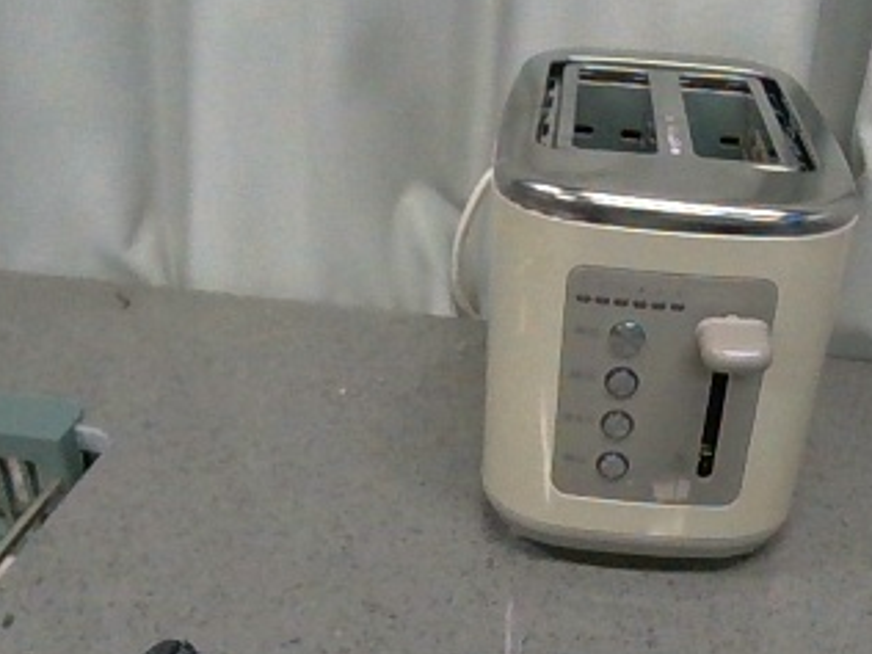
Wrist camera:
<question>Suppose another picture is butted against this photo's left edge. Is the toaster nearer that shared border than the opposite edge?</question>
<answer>no</answer>
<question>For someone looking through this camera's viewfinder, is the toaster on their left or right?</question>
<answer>right</answer>
